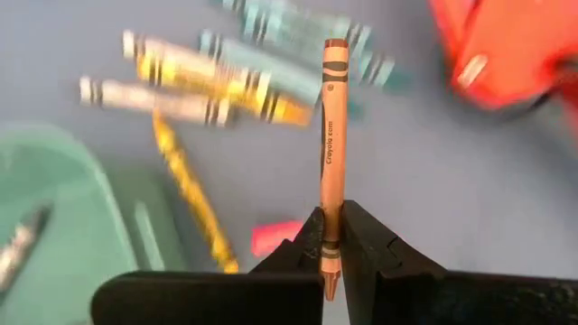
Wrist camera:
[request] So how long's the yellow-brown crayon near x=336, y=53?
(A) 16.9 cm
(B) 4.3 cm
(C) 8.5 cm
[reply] (C) 8.5 cm
